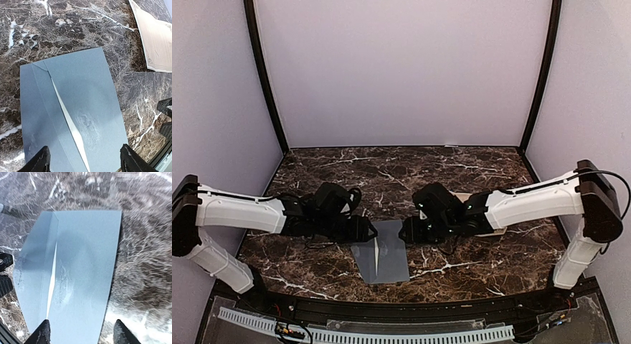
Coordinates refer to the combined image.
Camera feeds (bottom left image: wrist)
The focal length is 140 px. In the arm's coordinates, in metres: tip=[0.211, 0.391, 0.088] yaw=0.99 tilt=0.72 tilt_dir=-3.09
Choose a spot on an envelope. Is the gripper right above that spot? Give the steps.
Envelope: at (77, 280)
Spot straight below the gripper: (110, 304)
Offset right in the picture: about -0.044 m
Offset up in the picture: about 0.030 m
Picture right, in the arm's axes = (cos(yaw), sin(yaw)) = (cos(0.99), sin(0.99)) = (0.549, 0.836)
Picture up, in the arm's axes = (-sin(yaw), cos(yaw)) = (-0.836, 0.549)
Move = offset right * picture right + offset up * picture up = -0.044 * (0.549, 0.836) + 0.030 * (-0.836, 0.549) = (-0.049, -0.020) m
Target = tip + move = (0.211, 0.391) + (-0.049, -0.020) = (0.162, 0.371) m
Length of the move = sqrt((-0.049)^2 + (-0.020)^2) = 0.053 m
Lined up (within 0.02 m)? 0.053 >= 0.02, so no
